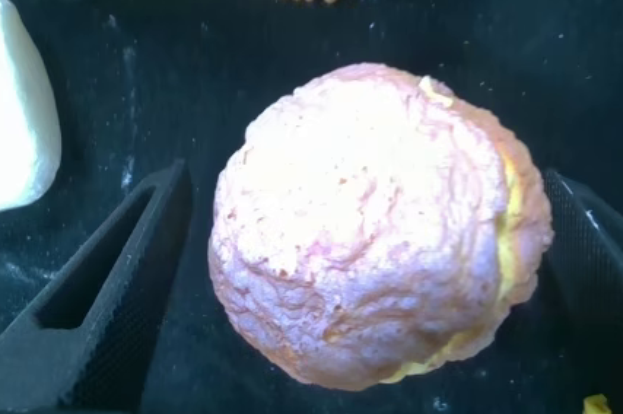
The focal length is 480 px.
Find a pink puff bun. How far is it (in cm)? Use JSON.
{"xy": [366, 223], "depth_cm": 8.1}
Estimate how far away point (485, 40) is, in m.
0.131
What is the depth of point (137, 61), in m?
0.137
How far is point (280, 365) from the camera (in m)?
0.099
